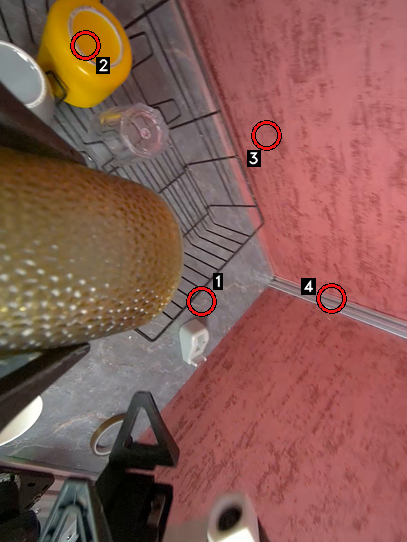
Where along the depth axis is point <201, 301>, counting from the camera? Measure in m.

0.638

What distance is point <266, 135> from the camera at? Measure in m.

0.457

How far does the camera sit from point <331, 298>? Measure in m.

0.742

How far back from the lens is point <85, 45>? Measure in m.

0.217

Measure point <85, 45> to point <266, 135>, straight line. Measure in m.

0.343

